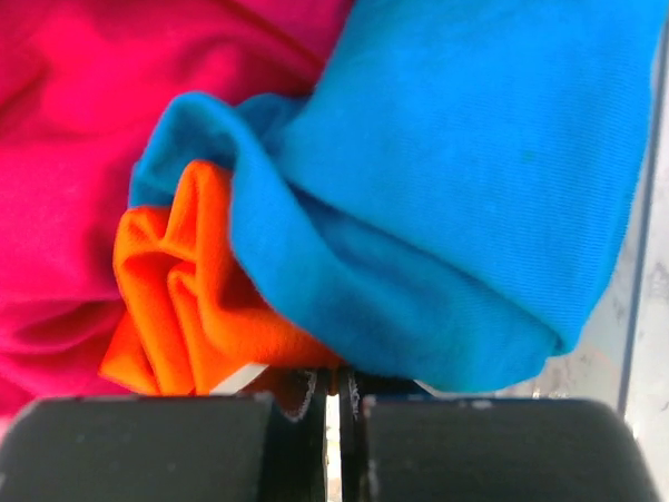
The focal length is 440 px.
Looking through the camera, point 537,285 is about 9.1 cm away.
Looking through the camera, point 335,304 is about 9.2 cm away.
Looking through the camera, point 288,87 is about 11.9 cm away.
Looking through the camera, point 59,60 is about 11.1 cm away.
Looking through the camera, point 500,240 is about 9.0 cm away.
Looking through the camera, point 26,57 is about 11.1 cm away.
